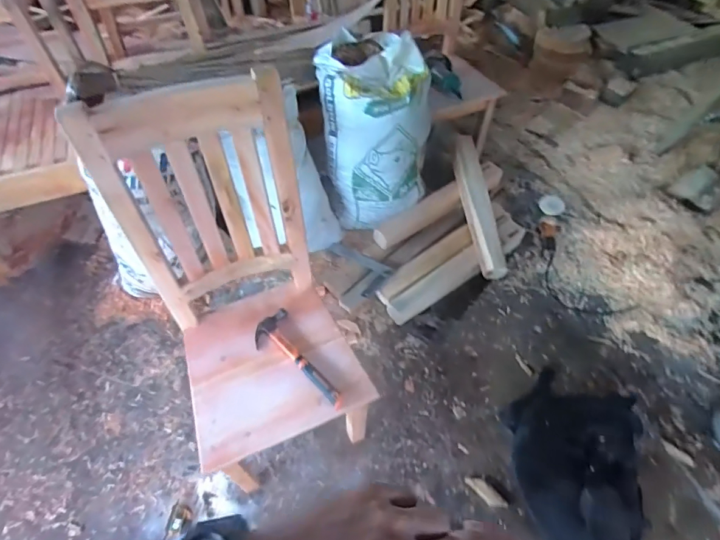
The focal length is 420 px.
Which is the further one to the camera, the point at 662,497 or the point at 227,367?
the point at 662,497

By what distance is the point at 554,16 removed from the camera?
2.384 meters

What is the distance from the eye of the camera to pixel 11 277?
179.5cm

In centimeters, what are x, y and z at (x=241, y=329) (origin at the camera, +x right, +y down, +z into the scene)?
(-33.1, 16.7, 117.5)

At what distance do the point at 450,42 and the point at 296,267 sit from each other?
1505 mm

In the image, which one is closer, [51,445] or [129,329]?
[51,445]

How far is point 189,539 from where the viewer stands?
0.723ft

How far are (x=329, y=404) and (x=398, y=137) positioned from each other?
1.001 meters

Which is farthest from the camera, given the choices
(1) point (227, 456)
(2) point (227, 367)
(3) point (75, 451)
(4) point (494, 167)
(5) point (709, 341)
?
(4) point (494, 167)

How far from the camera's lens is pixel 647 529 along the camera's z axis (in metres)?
1.275

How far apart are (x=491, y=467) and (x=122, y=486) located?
1.170 metres

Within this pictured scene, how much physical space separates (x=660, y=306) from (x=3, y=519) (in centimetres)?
238.5

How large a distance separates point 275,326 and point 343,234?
907 mm

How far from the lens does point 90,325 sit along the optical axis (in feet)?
5.433

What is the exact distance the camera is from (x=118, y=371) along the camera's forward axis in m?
1.552

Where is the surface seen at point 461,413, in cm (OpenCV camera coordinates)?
(35.8, 50.3, 148.5)

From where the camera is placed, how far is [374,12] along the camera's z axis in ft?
6.133

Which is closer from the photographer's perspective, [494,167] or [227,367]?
[227,367]

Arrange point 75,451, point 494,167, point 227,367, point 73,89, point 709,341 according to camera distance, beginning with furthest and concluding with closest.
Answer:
point 494,167
point 709,341
point 75,451
point 73,89
point 227,367

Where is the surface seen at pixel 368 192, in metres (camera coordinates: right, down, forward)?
(0.036, -0.321, 1.749)

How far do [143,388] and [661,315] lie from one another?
1982 millimetres

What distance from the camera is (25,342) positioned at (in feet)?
5.285

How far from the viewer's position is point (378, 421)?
1.449 metres
